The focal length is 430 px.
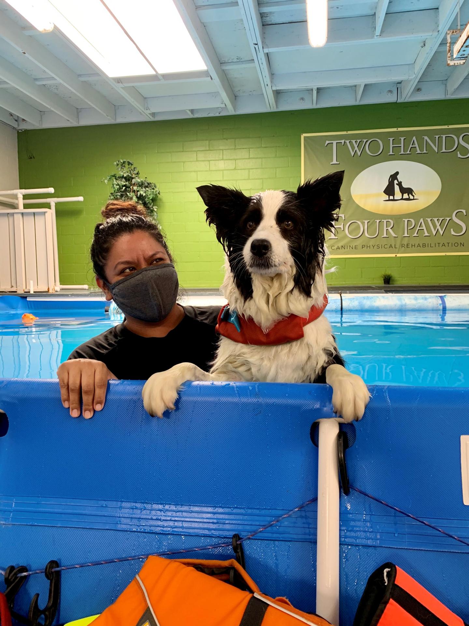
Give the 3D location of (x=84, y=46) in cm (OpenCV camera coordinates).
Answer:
(-191, -339, 552)

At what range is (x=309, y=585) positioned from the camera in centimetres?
95

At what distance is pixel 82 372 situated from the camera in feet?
3.46

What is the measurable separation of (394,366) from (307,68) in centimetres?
552

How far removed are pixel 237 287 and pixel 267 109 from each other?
724cm

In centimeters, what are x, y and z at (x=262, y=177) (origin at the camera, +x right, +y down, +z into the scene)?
(51, -250, 802)

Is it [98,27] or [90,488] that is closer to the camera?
[90,488]

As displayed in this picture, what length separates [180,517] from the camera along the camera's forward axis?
102 centimetres

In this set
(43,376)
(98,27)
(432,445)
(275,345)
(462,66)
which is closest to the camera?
(432,445)

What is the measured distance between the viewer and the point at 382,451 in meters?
0.96

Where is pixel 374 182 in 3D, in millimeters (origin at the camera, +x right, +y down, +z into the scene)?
(2500, -2337, 7758)

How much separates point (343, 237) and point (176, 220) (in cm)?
316

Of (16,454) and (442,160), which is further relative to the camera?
(442,160)

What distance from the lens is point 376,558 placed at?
93 centimetres

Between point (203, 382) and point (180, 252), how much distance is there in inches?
289

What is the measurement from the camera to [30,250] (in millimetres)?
7855

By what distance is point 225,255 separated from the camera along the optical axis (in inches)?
67.4

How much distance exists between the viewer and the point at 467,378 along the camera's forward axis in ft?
9.06

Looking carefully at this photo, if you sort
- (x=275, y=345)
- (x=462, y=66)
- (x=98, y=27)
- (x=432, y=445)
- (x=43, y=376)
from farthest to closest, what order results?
(x=462, y=66)
(x=98, y=27)
(x=43, y=376)
(x=275, y=345)
(x=432, y=445)

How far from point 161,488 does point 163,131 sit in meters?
8.29

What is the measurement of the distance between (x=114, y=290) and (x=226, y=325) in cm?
46

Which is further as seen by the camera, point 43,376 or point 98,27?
point 98,27

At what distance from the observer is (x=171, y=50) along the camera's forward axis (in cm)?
586
